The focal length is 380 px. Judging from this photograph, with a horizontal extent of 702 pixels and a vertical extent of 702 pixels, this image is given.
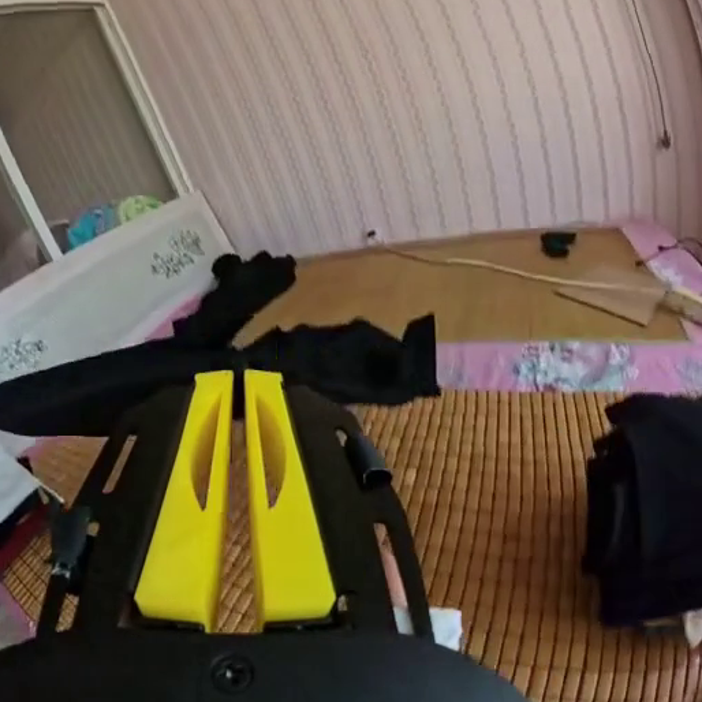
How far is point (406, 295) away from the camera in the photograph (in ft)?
3.95

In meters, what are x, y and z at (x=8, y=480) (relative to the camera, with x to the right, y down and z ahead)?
(-0.765, 0.300, 0.603)

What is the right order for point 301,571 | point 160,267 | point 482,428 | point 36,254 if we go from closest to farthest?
point 301,571 < point 482,428 < point 36,254 < point 160,267

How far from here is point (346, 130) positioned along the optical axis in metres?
1.46

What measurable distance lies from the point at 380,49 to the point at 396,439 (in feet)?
4.63

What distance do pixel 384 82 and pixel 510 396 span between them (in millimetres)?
1252

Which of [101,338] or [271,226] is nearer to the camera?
[101,338]

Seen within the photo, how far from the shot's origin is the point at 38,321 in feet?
3.25

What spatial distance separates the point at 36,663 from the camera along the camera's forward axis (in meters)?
0.03

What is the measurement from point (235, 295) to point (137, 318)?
412 millimetres

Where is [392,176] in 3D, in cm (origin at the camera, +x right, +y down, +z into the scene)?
(19.7, -69.6, 150.3)

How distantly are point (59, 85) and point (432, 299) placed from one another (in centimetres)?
194.1

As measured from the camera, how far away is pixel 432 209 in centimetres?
151.4

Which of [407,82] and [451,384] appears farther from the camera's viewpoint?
[407,82]

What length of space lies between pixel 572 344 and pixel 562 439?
0.916 ft

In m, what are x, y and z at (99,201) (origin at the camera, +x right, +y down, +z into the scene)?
(-1.122, -0.733, 1.444)

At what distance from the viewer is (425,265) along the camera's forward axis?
1.35 metres

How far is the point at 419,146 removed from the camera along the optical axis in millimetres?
1410

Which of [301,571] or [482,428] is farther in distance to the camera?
[482,428]

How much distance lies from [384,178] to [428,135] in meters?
0.25

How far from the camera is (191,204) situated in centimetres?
162.8

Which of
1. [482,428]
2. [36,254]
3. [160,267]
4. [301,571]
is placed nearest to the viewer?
[301,571]

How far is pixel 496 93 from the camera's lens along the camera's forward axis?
3.969 ft
